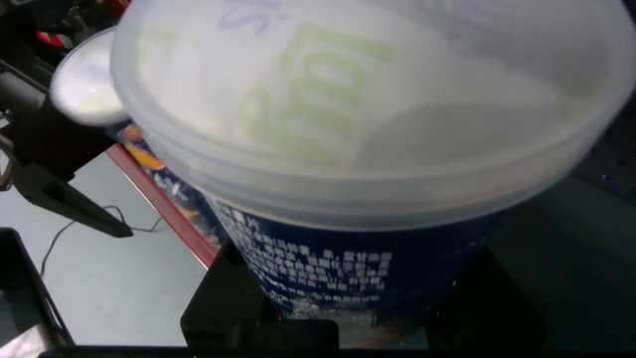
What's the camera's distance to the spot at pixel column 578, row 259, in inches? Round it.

approx. 10 inches

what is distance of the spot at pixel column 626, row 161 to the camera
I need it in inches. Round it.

approx. 11 inches

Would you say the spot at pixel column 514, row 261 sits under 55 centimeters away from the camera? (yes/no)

yes

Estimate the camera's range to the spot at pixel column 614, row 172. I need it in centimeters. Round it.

approx. 29 centimeters

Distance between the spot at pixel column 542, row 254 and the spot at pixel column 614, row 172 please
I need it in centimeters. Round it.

approx. 11 centimeters

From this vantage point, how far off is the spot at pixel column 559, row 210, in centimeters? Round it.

approx. 29 centimeters

